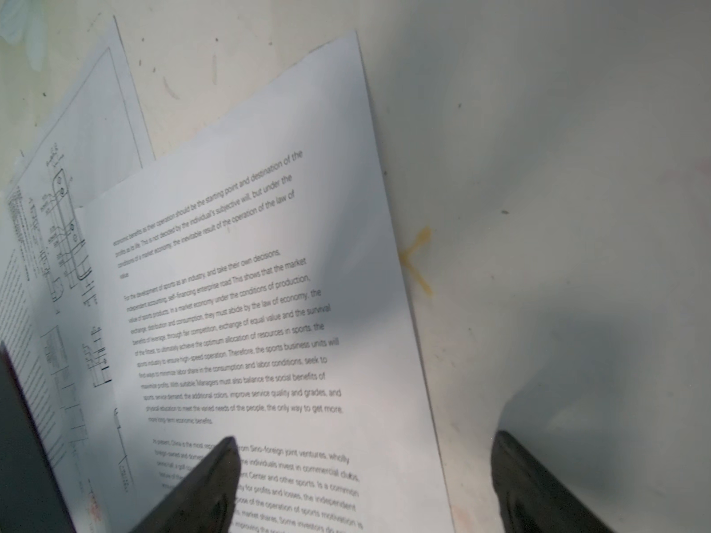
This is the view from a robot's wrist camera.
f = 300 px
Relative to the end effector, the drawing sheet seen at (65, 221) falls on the left.
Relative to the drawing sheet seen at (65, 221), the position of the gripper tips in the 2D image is lower.
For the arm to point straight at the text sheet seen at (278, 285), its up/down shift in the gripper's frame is 26mm up.
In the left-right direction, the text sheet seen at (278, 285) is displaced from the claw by 34mm to the left.
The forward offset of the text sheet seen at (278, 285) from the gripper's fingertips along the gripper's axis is 53mm.
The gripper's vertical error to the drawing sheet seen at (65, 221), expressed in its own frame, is 26mm up.
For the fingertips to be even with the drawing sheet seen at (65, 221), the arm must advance 147mm.
